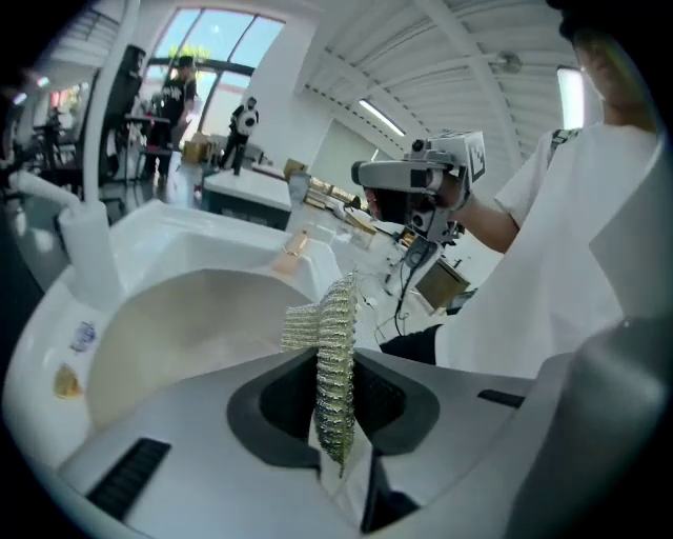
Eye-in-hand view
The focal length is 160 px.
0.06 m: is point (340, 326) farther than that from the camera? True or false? true
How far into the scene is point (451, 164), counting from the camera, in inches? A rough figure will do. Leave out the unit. 5
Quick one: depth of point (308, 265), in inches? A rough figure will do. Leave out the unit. 12
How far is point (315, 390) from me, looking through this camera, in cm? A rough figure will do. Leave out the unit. 9
